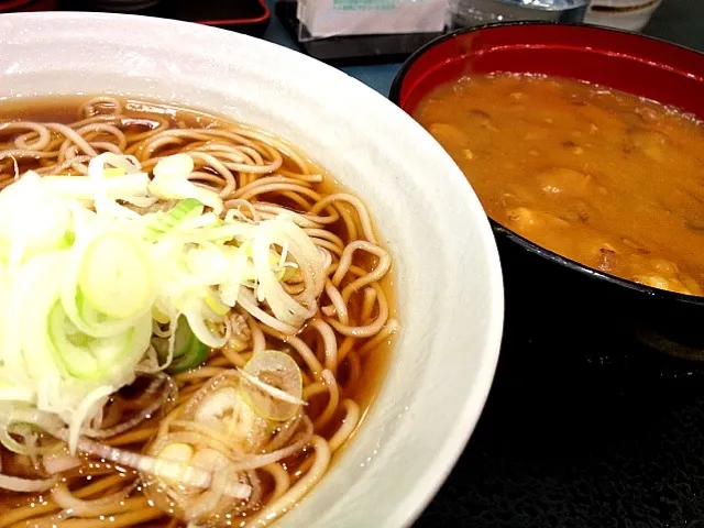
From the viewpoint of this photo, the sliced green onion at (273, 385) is 30.1 cm away.
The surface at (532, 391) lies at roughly 34.6 cm from the camera.
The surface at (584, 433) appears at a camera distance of 34.3 cm.
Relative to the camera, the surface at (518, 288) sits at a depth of 31.4 cm.
